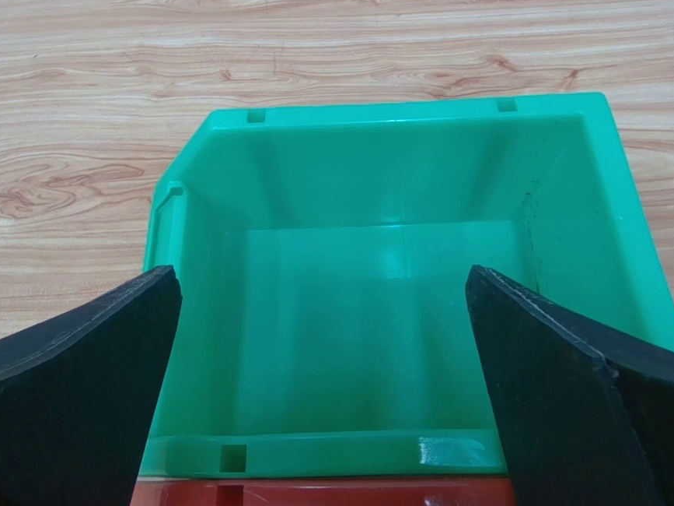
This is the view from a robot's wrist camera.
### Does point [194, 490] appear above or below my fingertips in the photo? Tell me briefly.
Point [194, 490] appears below the fingertips in the photo.

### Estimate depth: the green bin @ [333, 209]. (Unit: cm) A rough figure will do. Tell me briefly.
It's about 23 centimetres away.

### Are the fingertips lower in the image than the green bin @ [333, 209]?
Yes.

